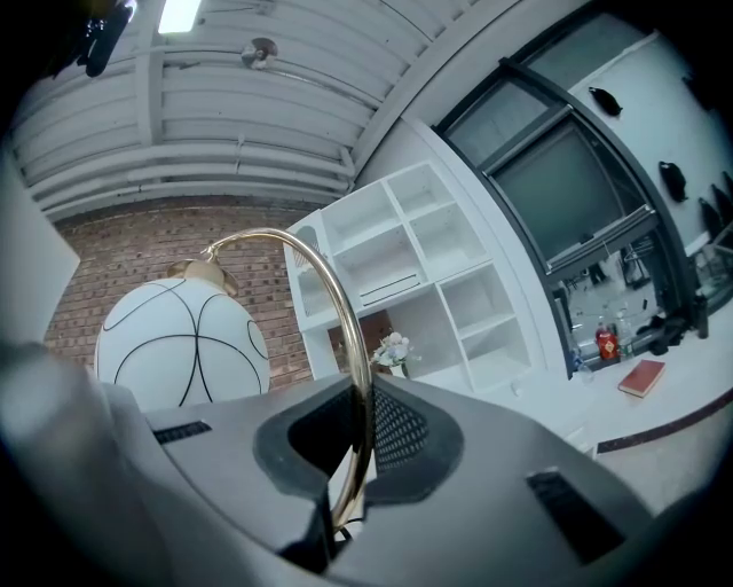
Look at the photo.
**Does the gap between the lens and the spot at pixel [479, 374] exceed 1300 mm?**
no

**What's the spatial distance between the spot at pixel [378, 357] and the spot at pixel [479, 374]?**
502 mm

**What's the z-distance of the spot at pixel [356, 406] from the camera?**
95 mm

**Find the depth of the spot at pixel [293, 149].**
1266 mm

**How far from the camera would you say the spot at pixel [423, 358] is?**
1256 mm

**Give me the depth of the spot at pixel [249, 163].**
985 mm

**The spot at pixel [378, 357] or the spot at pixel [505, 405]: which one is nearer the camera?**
the spot at pixel [505, 405]

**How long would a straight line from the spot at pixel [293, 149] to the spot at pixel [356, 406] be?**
1924 mm

